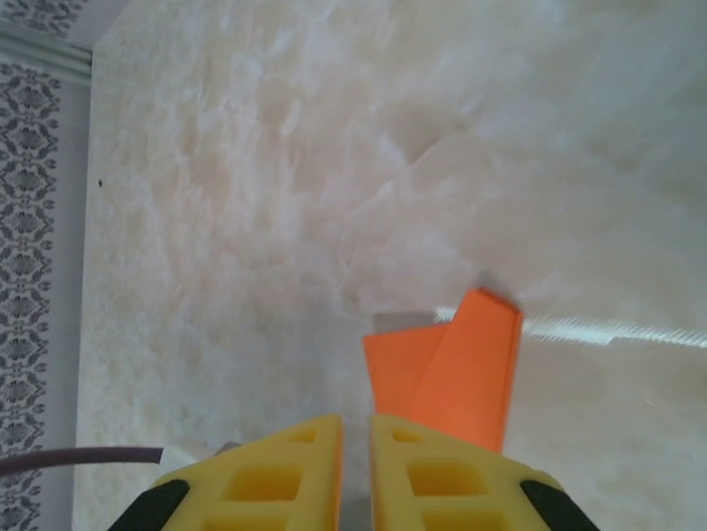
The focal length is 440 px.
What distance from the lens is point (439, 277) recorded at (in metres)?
0.19

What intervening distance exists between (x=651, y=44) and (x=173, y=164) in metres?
0.36

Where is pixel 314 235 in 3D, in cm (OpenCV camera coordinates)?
(-2.3, -2.0, 24.8)

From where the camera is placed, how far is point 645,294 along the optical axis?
13.4 centimetres

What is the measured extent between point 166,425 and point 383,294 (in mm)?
286

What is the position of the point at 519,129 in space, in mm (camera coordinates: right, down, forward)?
(63, -53, 164)

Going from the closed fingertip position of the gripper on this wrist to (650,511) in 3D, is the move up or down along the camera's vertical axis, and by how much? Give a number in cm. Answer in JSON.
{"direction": "down", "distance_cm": 3.8}

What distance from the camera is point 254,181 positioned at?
0.968 feet

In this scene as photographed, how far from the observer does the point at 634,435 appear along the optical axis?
134 millimetres

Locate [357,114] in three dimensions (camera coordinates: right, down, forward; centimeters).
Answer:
(0.2, -8.1, 22.7)

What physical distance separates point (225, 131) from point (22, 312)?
47.5 cm

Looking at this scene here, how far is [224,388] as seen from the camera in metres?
0.32

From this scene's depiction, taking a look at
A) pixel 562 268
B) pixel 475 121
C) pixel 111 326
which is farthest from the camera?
pixel 111 326

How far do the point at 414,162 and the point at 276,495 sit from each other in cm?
15.9

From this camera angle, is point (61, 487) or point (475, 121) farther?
point (61, 487)

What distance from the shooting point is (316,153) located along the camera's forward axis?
24.9cm

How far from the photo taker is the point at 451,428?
18.0 cm

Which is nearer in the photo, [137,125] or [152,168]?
[152,168]

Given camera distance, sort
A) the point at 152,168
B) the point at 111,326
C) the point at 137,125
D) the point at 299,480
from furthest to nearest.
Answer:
the point at 111,326 → the point at 137,125 → the point at 152,168 → the point at 299,480

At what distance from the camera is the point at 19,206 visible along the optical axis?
586 mm

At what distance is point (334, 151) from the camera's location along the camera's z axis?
23.9 cm

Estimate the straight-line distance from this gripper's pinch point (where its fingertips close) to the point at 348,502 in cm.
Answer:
15.4

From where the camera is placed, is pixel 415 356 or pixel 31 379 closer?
pixel 415 356

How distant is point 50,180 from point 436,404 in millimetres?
650

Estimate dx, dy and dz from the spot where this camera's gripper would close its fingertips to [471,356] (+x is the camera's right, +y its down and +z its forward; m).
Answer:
(0.047, 0.000, 0.082)

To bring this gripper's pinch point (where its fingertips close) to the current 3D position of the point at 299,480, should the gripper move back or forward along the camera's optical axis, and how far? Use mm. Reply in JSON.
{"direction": "back", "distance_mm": 27}

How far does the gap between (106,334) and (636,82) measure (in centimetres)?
56.5
